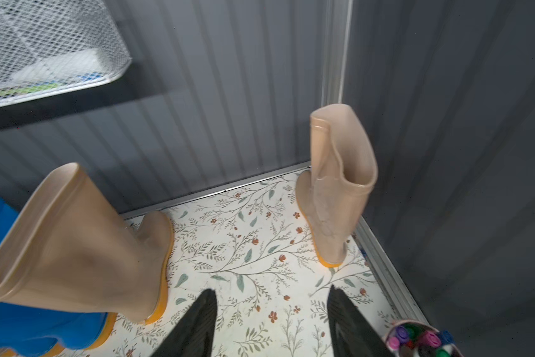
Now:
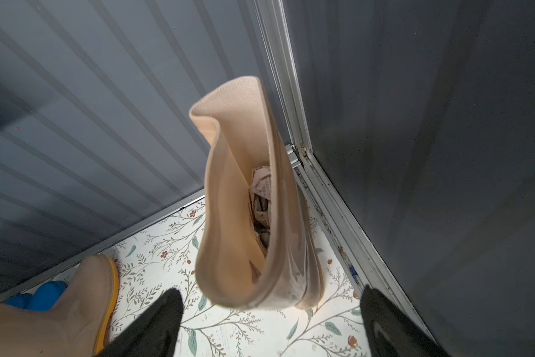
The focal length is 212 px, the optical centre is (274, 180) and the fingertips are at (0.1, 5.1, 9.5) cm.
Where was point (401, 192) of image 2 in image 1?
[404, 203]
